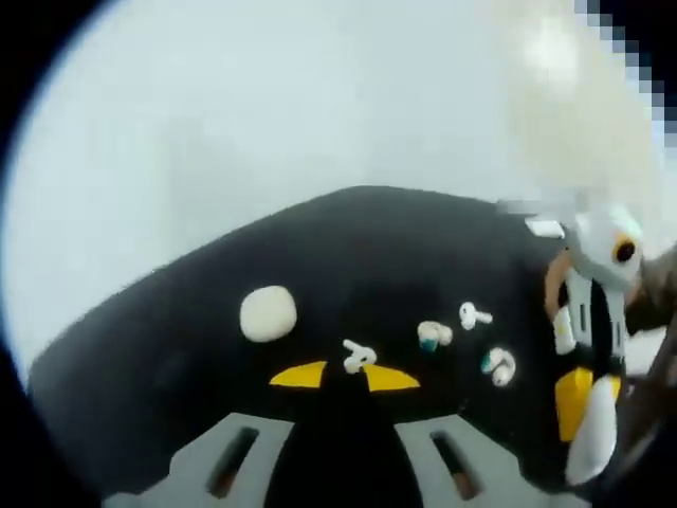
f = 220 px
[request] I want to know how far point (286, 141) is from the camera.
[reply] 47.3 centimeters
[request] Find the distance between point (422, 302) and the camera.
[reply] 19.9 centimeters
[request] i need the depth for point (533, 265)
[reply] 22.9 centimeters
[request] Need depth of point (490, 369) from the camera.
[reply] 11.6 centimeters
